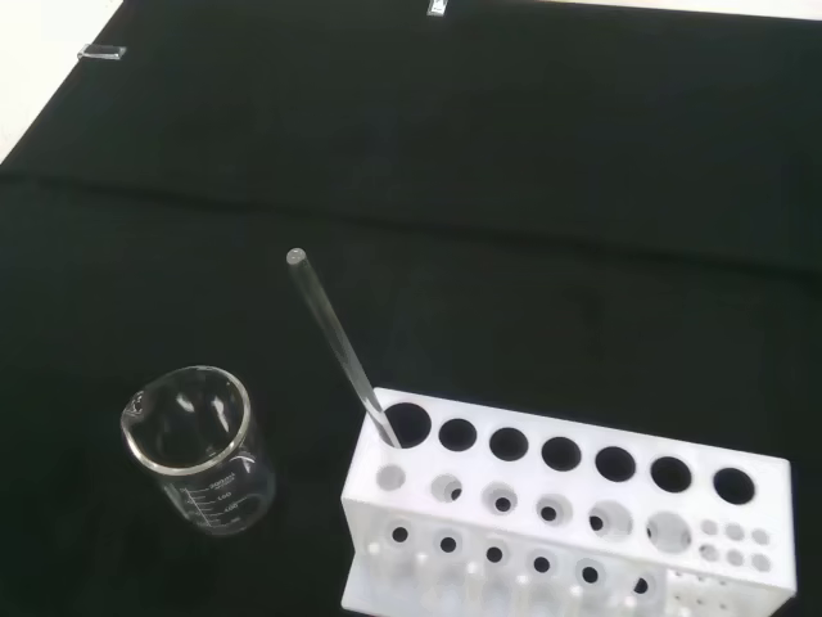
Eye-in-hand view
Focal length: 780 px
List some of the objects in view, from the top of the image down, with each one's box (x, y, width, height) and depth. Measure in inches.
1. glass stirring rod: [286, 248, 115, 199], 12.5 in
2. glass beaker: [121, 366, 154, 169], 19.1 in
3. white test tube rack: [342, 388, 454, 229], 16.2 in

